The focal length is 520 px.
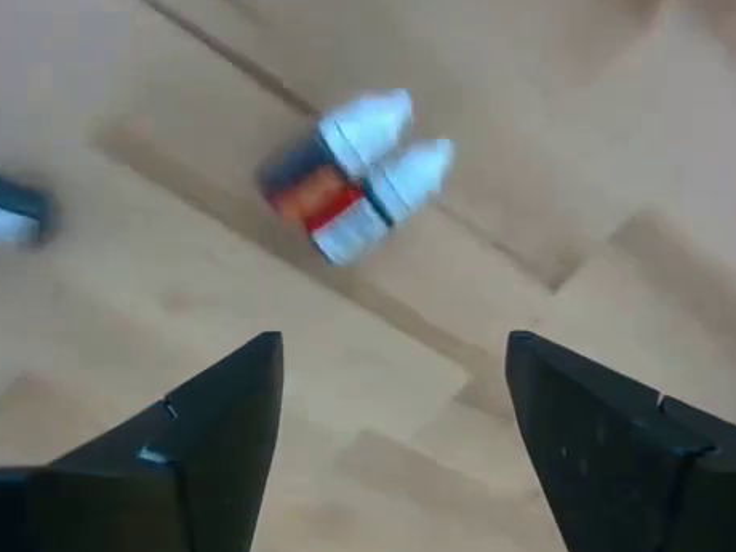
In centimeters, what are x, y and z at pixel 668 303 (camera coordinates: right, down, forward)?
(11.5, 1.0, 20.1)

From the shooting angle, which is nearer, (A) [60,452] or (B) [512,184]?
(B) [512,184]

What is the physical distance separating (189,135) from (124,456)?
119 mm

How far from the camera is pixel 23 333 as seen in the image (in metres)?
0.180

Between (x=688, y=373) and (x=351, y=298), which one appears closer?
(x=351, y=298)

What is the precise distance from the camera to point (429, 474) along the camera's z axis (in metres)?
0.230

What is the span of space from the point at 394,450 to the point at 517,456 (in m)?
0.056

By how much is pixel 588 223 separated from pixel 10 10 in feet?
0.612

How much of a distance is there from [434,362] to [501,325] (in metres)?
0.029

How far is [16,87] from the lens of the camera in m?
0.145

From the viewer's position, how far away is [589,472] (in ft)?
0.256

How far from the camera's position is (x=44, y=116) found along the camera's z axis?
14.9 centimetres

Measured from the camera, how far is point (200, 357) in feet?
0.629

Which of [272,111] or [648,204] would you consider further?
[648,204]

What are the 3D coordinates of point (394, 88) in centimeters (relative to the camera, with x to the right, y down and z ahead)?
(0.8, -5.6, 15.6)

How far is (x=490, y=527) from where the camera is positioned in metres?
0.250

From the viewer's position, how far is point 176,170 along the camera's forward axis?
6.31 inches

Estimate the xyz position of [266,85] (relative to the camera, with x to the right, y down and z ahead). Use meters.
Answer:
(-0.030, -0.056, 0.152)

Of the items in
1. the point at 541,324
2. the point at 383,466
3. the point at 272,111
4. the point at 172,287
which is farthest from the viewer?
the point at 383,466

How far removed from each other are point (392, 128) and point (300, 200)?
0.119ft

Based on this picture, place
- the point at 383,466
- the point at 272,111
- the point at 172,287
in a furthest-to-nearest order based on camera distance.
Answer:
the point at 383,466 → the point at 172,287 → the point at 272,111

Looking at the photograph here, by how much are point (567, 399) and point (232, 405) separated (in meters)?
0.052

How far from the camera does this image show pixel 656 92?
0.164 meters
